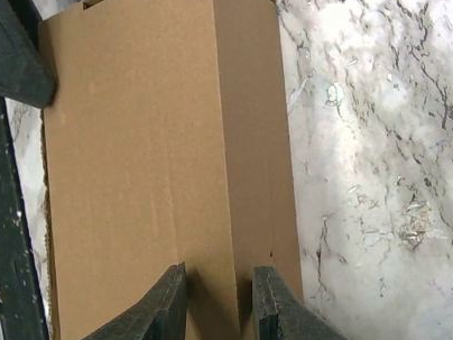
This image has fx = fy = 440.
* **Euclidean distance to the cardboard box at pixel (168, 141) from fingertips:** 5 centimetres.
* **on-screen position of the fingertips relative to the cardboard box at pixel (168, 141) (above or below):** Below.
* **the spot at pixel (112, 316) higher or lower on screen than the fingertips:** Lower.
